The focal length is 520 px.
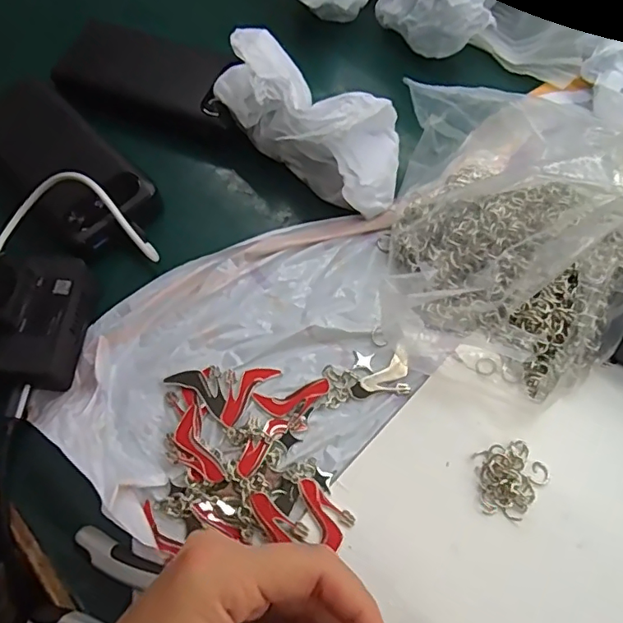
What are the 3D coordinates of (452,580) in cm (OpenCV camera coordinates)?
(7.6, 14.5, 28.1)

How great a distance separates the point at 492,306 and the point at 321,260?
116 mm

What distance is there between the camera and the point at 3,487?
11.46 inches

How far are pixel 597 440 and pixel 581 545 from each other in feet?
0.20

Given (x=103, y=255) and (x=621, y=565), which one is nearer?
(x=621, y=565)

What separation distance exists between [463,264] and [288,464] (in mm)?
167

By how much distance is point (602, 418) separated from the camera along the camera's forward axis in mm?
311

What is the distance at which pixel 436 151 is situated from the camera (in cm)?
39.8

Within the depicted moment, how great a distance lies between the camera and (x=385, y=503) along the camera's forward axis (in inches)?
11.63

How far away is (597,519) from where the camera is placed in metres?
0.29

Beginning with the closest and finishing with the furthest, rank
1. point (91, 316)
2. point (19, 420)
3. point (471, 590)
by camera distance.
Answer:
point (471, 590)
point (19, 420)
point (91, 316)

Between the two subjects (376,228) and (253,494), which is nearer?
(253,494)

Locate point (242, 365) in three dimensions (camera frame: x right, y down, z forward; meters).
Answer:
(-0.044, 0.034, 0.329)

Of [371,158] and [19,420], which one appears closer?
[19,420]

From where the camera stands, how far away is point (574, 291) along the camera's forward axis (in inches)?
12.82

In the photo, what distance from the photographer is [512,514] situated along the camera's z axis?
0.29 metres

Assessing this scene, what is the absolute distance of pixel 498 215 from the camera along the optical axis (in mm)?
332

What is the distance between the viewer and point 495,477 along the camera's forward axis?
0.29 meters

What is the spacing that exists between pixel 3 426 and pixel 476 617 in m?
0.28

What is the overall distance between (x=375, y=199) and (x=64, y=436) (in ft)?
0.78

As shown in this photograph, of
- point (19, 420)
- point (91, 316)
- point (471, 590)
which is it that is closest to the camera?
point (471, 590)

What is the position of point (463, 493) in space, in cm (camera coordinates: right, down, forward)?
(8.7, 10.4, 29.7)

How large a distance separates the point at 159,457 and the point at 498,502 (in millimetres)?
195
